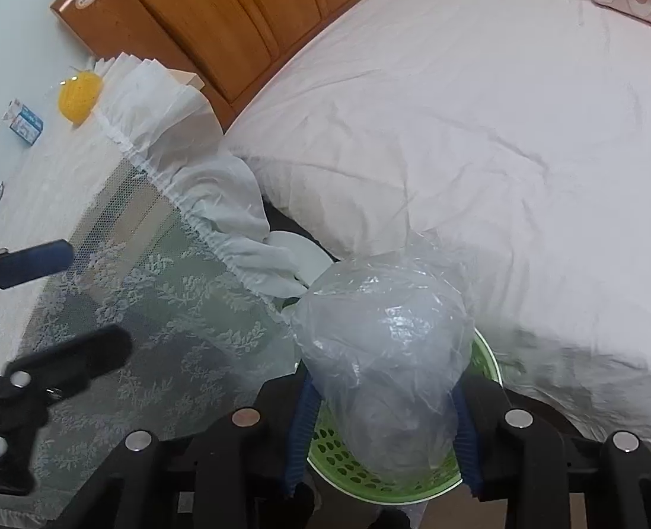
(1) From the camera, how far is point [79, 161]?
Solution: ~35.9 cm
(2) How far off is point [585, 298] from whoever took this picture?
Solution: ~37.7 cm
(3) Estimate, in the real 3D scene, the distance from point [169, 309] to point [523, 67].
Solution: ~72.3 cm
(4) From this vantage point, how far off is point [594, 45]?
Solution: ~51.6 cm
(5) Could you work out the distance between point [79, 161] and point [594, 45]?
Solution: ~94.0 cm
(6) Is point [169, 309] nearer the camera than point [523, 67], or is it the reverse?
Solution: point [169, 309]
